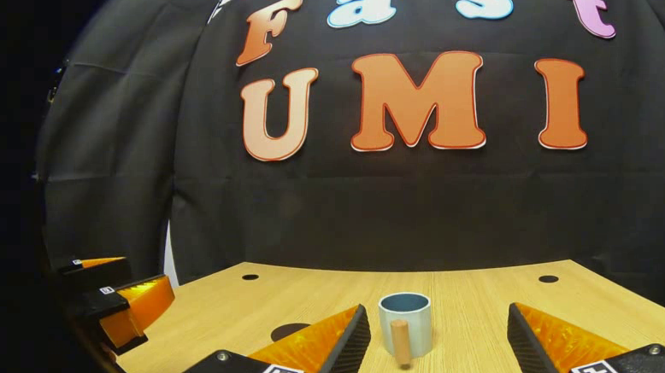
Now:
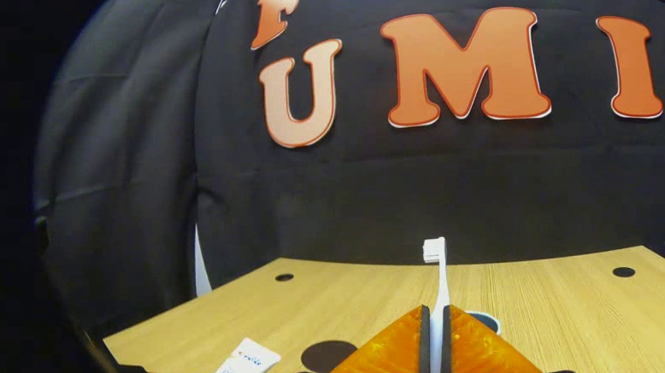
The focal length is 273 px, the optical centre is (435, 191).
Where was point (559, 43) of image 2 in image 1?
[500, 84]
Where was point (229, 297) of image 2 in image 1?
[198, 291]
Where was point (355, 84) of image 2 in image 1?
[325, 110]
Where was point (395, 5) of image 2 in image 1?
[367, 41]
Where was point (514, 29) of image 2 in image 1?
[461, 71]
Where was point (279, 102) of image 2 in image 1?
[256, 119]
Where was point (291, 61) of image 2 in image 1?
[271, 82]
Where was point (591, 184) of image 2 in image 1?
[520, 205]
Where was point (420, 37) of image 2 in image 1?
[383, 75]
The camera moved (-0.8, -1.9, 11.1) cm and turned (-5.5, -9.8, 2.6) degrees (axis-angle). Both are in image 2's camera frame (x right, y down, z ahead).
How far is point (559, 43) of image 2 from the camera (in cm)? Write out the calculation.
Same point in image 1: (500, 84)
Lens distortion: too large to triangulate
Depth by eye: about 45.3 cm
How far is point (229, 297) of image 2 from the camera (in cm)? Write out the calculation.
Same point in image 1: (198, 291)
Lens distortion: too large to triangulate
Depth by eye: about 42.9 cm
